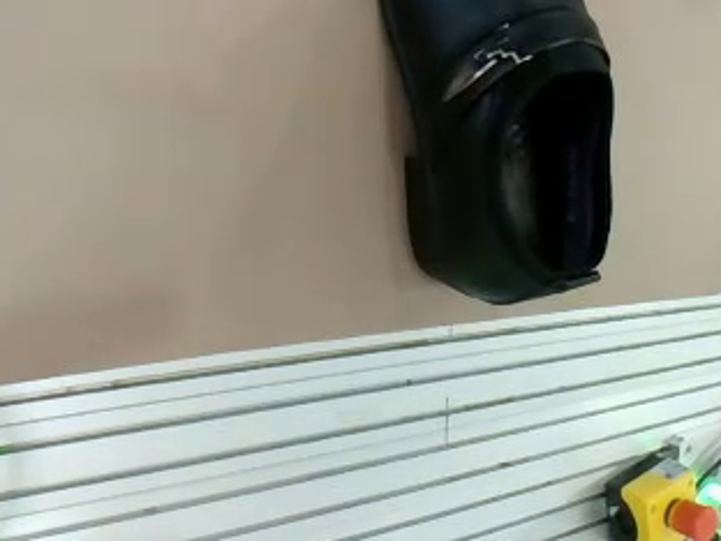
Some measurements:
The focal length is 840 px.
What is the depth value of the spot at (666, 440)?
81.5 centimeters.
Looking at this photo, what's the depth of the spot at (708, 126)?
56.7 centimeters.
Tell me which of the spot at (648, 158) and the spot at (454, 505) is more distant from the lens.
The spot at (454, 505).
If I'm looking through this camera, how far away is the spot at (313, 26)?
40.5 centimeters.
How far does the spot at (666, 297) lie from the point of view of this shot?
57.2 centimeters.
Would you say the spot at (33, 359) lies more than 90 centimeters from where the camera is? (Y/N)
N.
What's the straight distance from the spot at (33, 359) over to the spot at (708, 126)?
47.0 centimeters.
